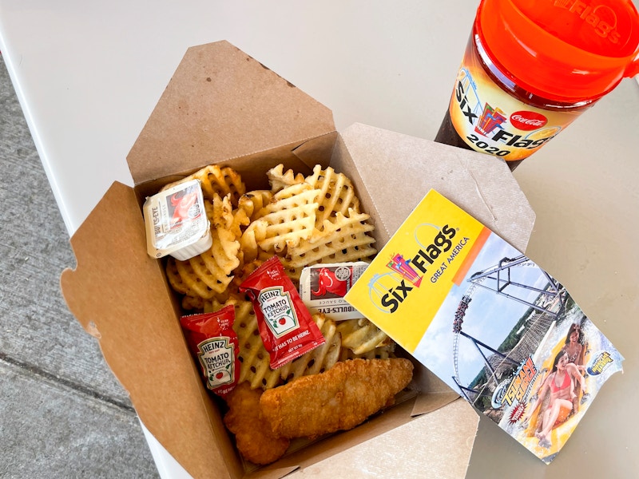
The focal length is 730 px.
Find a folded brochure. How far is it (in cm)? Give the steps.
Position in the image: (487, 324)
Opposite edges: (391, 238), (585, 410)
Span in pixels = sqrt((585 - 391)^2 + (410 - 238)^2) = 259 px
Real span ≈ 17.8 cm
Depth = focal length * real span / span in pixels = 730 * 17.8 / 259 = 50.2 cm
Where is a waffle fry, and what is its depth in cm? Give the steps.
Position in the image: (212, 259)
Opposite edges: (186, 303), (230, 194)
Span in pixels = sqrt((230 - 186)^2 + (303 - 194)^2) = 118 px
Real span ≈ 8.5 cm
Depth = focal length * real span / span in pixels = 730 * 8.5 / 118 = 52.6 cm
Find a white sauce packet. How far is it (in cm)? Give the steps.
Position in the image: (177, 222)
Opposite edges: (173, 256), (182, 183)
Span in pixels = sqrt((182 - 173)^2 + (256 - 183)^2) = 74 px
Real span ≈ 5.2 cm
Depth = focal length * real span / span in pixels = 730 * 5.2 / 74 = 51.3 cm
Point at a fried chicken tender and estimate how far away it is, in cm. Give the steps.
Position in the image: (335, 396)
Opposite edges: (266, 418), (411, 372)
Span in pixels = sqrt((411 - 266)^2 + (418 - 372)^2) = 152 px
Real span ≈ 10.7 cm
Depth = focal length * real span / span in pixels = 730 * 10.7 / 152 = 51.4 cm
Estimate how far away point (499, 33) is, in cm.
44.2
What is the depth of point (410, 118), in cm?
63.8
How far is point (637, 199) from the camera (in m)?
0.609
